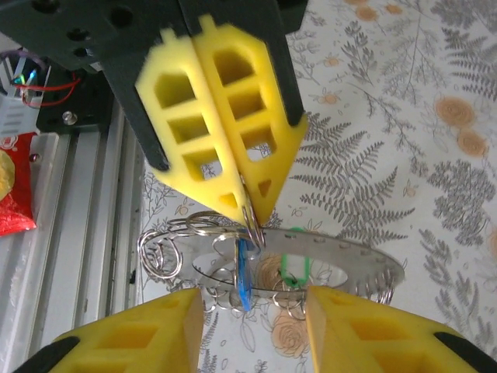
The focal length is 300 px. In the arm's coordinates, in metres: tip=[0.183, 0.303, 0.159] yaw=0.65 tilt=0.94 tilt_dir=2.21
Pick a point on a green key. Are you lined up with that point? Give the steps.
Green key: pixel (293, 264)
Spot straight below the gripper: (249, 330)
Gap right in the picture: about 0.036 m
Gap up in the picture: about 0.048 m
Picture right, in the arm's axes = (cos(yaw), sin(yaw)) = (cos(0.65), sin(0.65)) = (0.796, 0.605)
Picture up, in the arm's axes = (-sin(yaw), cos(yaw)) = (-0.605, 0.796)
Move = gap right * picture right + gap up * picture up = 0.036 * (0.796, 0.605) + 0.048 * (-0.605, 0.796) = (0.000, 0.060) m
New position = tip + move = (0.183, 0.303) + (0.000, 0.060) = (0.183, 0.363) m
Length of the move = sqrt(0.000^2 + 0.060^2) = 0.060 m
Lined up (within 0.02 m)? 0.060 >= 0.02, so no
